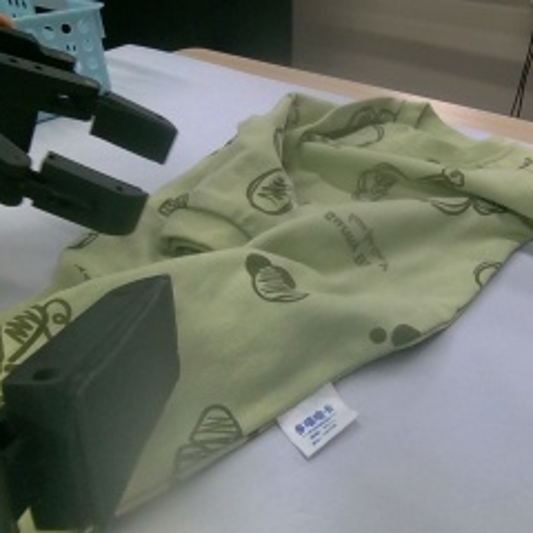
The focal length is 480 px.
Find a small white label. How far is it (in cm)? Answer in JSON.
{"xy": [318, 420], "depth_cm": 18.3}
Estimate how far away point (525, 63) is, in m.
1.320
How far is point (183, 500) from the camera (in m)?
0.159
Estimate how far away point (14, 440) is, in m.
0.061
